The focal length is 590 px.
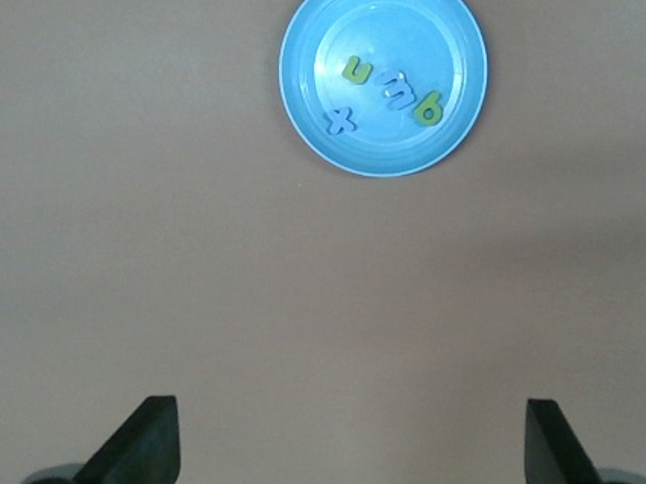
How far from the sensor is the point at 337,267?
62.7cm

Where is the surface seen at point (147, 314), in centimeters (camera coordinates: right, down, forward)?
(-18.8, 7.8, 66.8)

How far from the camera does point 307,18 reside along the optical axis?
55.4cm

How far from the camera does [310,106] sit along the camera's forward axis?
1.905 feet

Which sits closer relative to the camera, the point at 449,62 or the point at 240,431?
the point at 449,62

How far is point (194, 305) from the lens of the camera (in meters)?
0.658

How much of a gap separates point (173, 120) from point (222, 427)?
34.3cm

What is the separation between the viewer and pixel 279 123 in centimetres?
59.9

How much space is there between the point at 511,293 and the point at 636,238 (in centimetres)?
14.1

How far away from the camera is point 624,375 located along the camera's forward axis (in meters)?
0.614

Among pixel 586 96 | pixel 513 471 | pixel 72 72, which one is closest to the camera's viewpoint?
pixel 586 96

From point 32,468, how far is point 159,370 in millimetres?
202

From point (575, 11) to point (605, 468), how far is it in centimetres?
49.6

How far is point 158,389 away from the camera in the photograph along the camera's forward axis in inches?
27.09

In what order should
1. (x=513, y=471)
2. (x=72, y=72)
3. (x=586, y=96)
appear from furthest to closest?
(x=513, y=471)
(x=72, y=72)
(x=586, y=96)

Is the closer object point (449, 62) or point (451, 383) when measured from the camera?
point (449, 62)

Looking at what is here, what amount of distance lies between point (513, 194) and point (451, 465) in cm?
31.4

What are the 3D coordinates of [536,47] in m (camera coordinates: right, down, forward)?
(0.209, -0.191, 0.548)

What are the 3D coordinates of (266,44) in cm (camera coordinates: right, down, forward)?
(-5.6, -19.6, 58.3)

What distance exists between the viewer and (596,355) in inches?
24.12

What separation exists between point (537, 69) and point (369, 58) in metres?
0.167

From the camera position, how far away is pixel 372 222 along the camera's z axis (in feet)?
2.004
